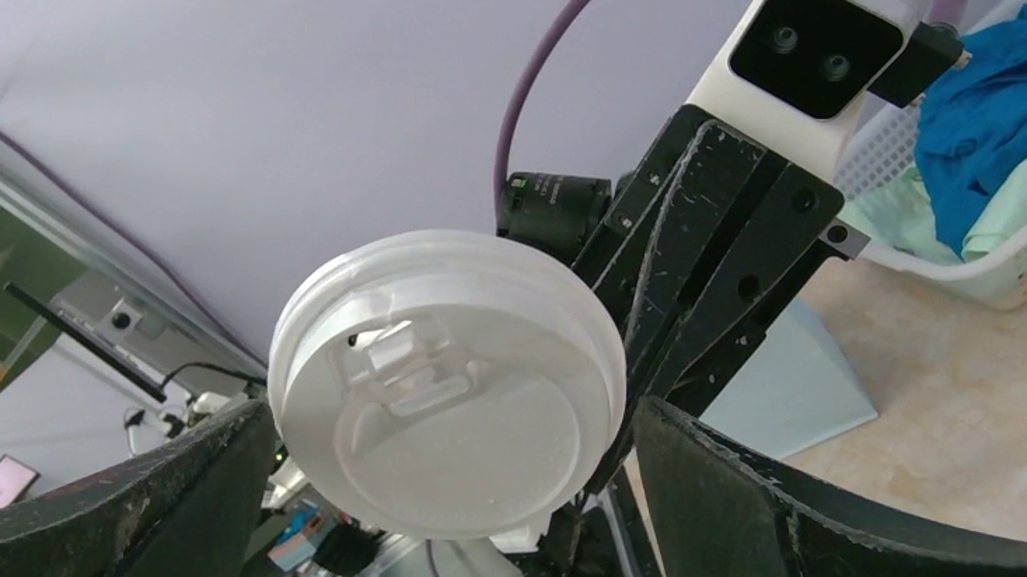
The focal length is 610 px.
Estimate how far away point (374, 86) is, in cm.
70.8
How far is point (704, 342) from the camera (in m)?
0.186
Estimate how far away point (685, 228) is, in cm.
19.3
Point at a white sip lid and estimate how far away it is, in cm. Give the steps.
Pixel: (450, 419)
Endpoints: (268, 385), (624, 385)
Apparent span = 624 - 268 = 356 px
Actual span ≈ 8.5 cm
Distance = focal length × actual span / apparent span = 610 × 8.5 / 356 = 14.6 cm
